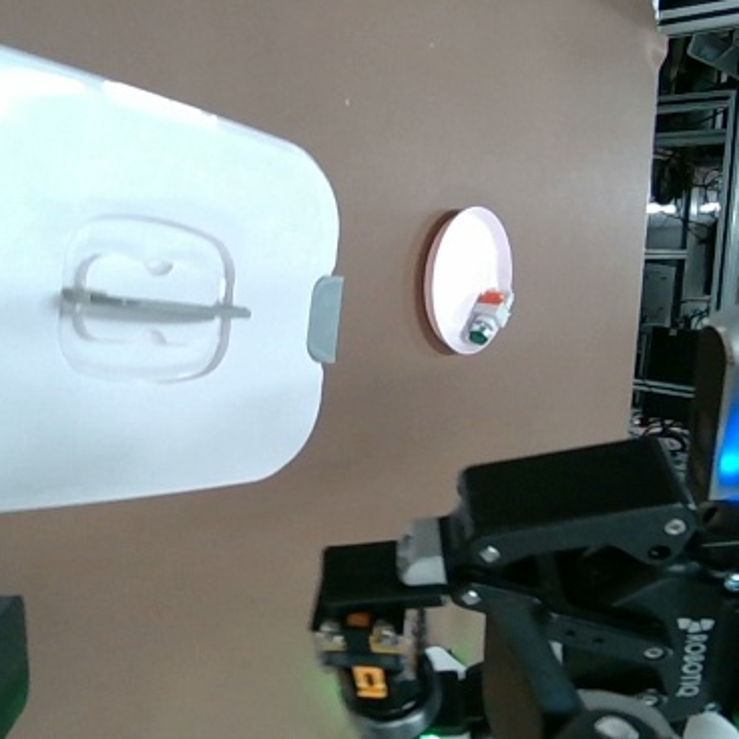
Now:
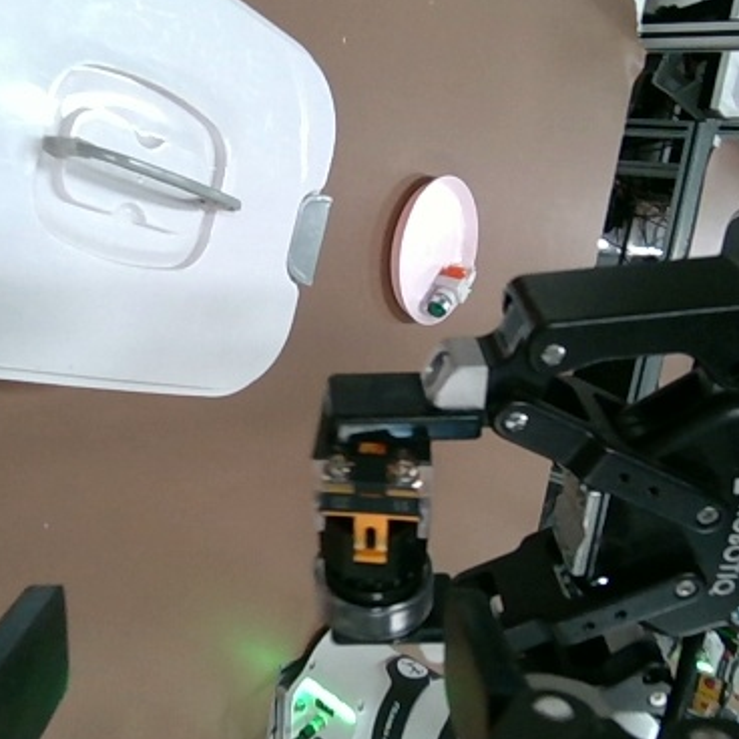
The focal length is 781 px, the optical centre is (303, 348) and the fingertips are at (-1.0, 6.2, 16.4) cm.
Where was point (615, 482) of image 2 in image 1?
[565, 637]
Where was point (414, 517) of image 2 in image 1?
[399, 667]
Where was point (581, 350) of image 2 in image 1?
[513, 550]
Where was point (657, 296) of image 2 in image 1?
[572, 500]
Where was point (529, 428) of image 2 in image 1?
[484, 601]
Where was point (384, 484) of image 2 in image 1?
[370, 647]
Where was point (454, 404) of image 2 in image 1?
[421, 582]
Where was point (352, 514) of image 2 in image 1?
[351, 666]
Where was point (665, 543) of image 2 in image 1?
[629, 665]
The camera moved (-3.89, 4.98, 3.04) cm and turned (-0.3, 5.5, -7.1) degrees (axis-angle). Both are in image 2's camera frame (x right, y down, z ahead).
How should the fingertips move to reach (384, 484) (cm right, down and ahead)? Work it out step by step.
In image 1: (370, 647)
Lens distortion: small
Corrected for the turn = (370, 647) rotated by (0.3, -5.5, 7.1) degrees = (258, 643)
Disparity in y = 643 - 484 = 159 px
Pixels from centre = 643 - 348 = 295 px
Depth = (focal length * move down - pixels from centre * move ahead) / disparity = (781 * 4.98 - 295 * 3.04) / 159 = (3889.38 - 896.8) / 159 = 2992.58 / 159 = 18.8 cm
Right of the camera = (x - centre x) * depth / focal length = (384 - 303) * 18.8 / 781 = 1.9 cm
Down from the camera = (y - centre y) * depth / focal length = (484 - 348) * 18.8 / 781 = 3.3 cm
Offset = (right, down, depth) - fingertips = (1.9, 3.3, 18.8) - (-1.0, 6.2, 16.4) = (2.9, -2.9, 2.4) cm
Is that point where the fingertips would close? no
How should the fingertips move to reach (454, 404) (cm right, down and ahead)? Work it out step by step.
In image 1: (421, 582)
Lens distortion: small
Corrected for the turn = (421, 582) rotated by (0.3, -5.5, 7.1) degrees = (316, 584)
Disparity in y = 584 - 404 = 180 px
Pixels from centre = 584 - 348 = 236 px
Depth = (focal length * move down - pixels from centre * move ahead) / disparity = (781 * 4.98 - 236 * 3.04) / 180 = (3889.38 - 717.44) / 180 = 3171.94 / 180 = 17.6 cm
Right of the camera = (x - centre x) * depth / focal length = (454 - 303) * 17.6 / 781 = 3.4 cm
Down from the camera = (y - centre y) * depth / focal length = (404 - 348) * 17.6 / 781 = 1.3 cm
Offset = (right, down, depth) - fingertips = (3.4, 1.3, 17.6) - (-1.0, 6.2, 16.4) = (4.4, -4.9, 1.2) cm
Is that point where the fingertips would close? no
